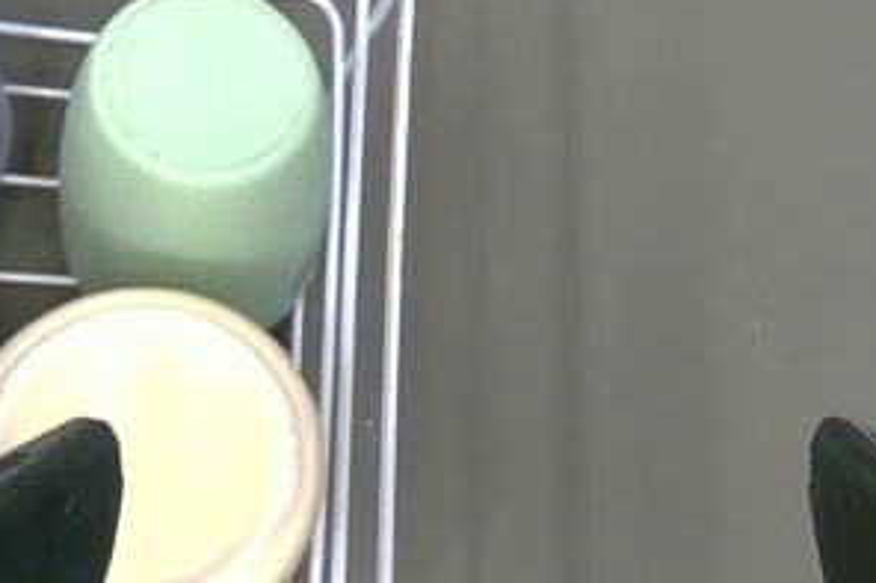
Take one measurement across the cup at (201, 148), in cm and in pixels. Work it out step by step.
True span: about 6.8 cm
Opposite edges: (65, 120), (329, 175)
Span in the image = sqrt((329 - 65)^2 + (175 - 120)^2) = 270 px
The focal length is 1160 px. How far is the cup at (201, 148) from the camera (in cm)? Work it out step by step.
Distance = focal length * true span / span in the image = 1160 * 6.8 / 270 = 29.2 cm
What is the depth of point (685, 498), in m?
0.39
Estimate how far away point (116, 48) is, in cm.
26.8
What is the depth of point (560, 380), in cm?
39.2
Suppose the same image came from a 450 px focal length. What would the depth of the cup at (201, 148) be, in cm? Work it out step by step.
Distance = focal length * true span / span in the image = 450 * 6.8 / 270 = 11.3 cm
